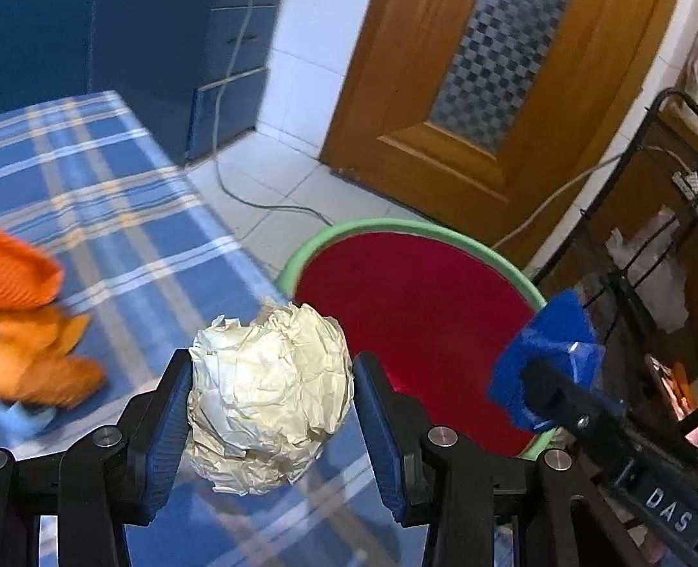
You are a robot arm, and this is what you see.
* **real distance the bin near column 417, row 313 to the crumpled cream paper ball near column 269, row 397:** 341 mm
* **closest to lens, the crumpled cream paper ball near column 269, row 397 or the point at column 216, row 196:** The crumpled cream paper ball near column 269, row 397
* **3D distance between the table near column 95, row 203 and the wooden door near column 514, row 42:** 1158 mm
